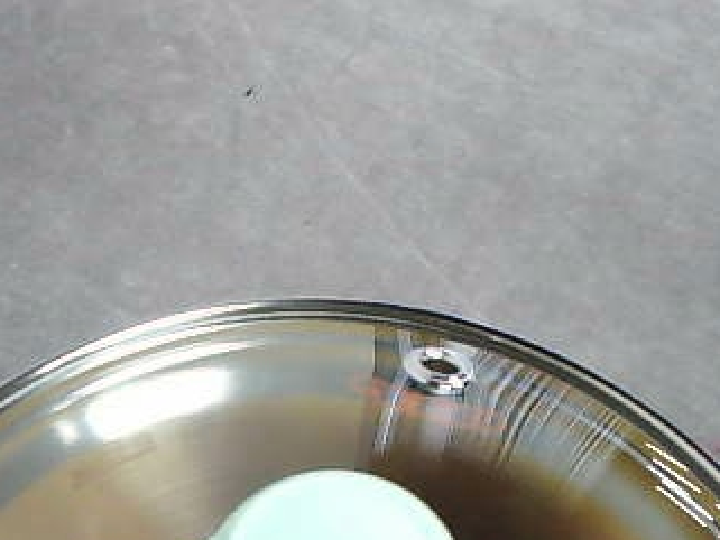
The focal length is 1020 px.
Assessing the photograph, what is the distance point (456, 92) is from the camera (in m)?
0.492

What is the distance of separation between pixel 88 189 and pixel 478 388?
29.0 cm

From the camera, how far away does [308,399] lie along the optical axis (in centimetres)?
17.5

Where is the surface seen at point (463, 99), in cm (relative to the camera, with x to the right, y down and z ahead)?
(4.8, -8.0, 48.8)

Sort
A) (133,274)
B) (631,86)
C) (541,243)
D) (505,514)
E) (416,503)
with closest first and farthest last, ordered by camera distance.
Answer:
1. (416,503)
2. (505,514)
3. (133,274)
4. (541,243)
5. (631,86)

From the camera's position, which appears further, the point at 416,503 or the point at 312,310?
the point at 312,310

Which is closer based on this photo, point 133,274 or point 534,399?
point 534,399

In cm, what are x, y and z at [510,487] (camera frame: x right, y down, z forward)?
(2.5, 3.7, 16.9)

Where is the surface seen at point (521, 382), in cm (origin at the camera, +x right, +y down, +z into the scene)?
(2.8, 2.0, 17.7)

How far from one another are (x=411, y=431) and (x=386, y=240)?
24.9cm

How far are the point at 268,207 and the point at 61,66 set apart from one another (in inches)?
5.30

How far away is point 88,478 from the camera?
162 mm

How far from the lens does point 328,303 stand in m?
0.187

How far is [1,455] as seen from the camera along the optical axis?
0.521 feet

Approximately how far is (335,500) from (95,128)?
0.371m

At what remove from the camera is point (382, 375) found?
177mm

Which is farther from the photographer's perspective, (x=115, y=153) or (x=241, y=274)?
(x=115, y=153)

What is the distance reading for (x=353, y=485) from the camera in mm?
115

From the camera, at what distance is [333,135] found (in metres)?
0.465

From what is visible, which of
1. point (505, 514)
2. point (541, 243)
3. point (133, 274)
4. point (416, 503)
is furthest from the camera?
point (541, 243)

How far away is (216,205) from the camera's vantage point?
0.428 meters

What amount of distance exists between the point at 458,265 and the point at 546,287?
3.6 centimetres

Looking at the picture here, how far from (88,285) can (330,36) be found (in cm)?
19.7
